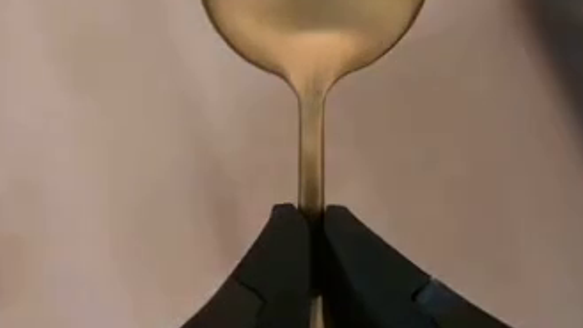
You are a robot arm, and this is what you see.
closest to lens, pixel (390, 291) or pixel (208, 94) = pixel (390, 291)
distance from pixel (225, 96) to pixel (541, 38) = 112 mm
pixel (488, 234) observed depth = 200 mm
